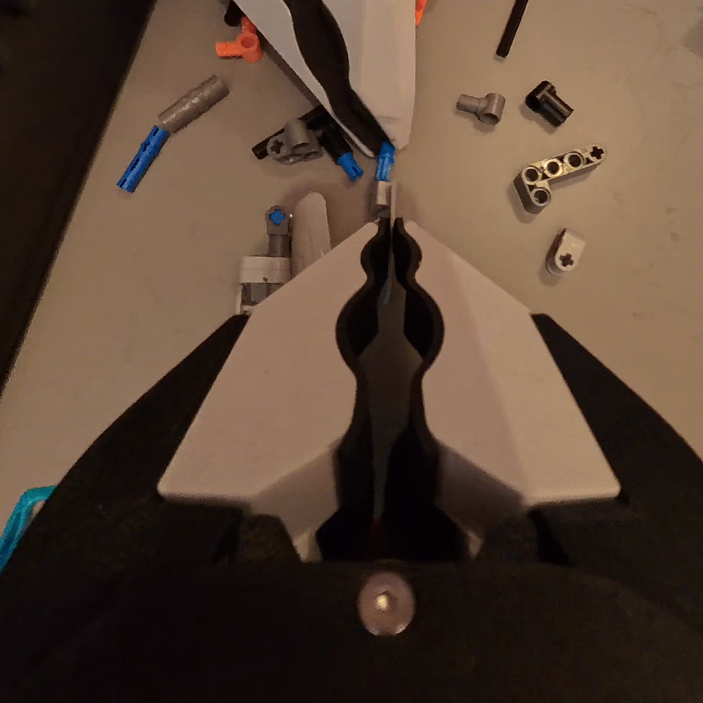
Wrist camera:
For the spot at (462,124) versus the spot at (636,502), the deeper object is the spot at (462,124).
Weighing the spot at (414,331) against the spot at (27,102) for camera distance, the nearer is the spot at (414,331).
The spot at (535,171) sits 5.9 inches from the camera.
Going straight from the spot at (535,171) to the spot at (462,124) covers 1.2 inches.
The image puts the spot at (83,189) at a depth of 6.4 inches.
